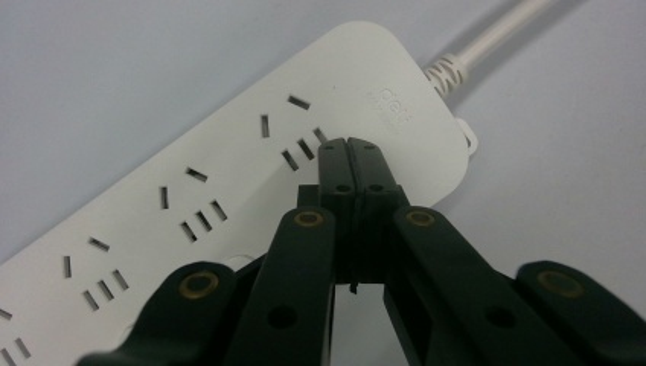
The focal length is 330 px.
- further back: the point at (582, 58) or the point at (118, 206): point at (582, 58)
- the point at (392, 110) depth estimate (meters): 0.112
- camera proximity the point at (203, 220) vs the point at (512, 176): point at (203, 220)
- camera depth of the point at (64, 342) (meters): 0.115
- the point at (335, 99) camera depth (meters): 0.113
